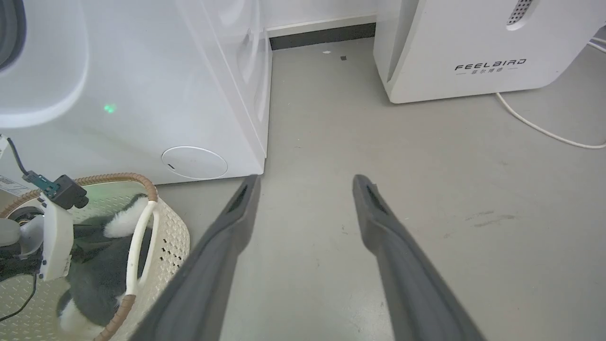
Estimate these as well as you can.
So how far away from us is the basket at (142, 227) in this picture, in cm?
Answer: 27.8
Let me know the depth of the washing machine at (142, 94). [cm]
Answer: 29.5
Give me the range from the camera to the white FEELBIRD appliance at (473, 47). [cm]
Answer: 43.7
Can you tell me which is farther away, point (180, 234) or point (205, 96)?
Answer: point (180, 234)
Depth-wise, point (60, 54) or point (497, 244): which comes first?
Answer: point (60, 54)
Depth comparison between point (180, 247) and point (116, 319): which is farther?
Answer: point (180, 247)
